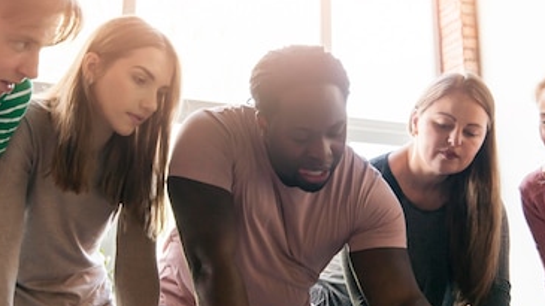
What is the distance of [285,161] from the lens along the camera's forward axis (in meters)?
1.24

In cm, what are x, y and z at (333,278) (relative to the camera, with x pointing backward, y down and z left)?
(-171, 30, -15)

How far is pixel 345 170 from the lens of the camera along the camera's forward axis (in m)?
1.34

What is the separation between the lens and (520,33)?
13.2ft

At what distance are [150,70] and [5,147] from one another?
340mm

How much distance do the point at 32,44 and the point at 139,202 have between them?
14.4 inches

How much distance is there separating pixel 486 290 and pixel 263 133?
25.1 inches

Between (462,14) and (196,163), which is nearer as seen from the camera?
(196,163)

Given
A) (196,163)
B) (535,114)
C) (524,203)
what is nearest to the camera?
(196,163)

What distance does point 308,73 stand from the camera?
49.6 inches

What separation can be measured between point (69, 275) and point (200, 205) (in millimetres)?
364

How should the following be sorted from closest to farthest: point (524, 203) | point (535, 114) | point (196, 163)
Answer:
point (196, 163) → point (524, 203) → point (535, 114)

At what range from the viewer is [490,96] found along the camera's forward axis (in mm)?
1619

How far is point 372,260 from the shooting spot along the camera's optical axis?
4.25 ft

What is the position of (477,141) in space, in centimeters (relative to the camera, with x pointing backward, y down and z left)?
(-157, -3, -45)

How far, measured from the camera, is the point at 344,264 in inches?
60.1

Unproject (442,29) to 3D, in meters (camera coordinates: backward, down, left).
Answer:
(-4.59, -0.78, -1.07)

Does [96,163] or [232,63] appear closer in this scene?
[96,163]

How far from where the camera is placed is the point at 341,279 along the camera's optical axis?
168 cm

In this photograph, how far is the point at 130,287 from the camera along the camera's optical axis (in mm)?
1240

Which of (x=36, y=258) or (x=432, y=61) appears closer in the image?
(x=36, y=258)

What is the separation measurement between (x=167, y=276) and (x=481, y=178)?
723 mm

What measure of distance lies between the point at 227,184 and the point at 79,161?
27cm
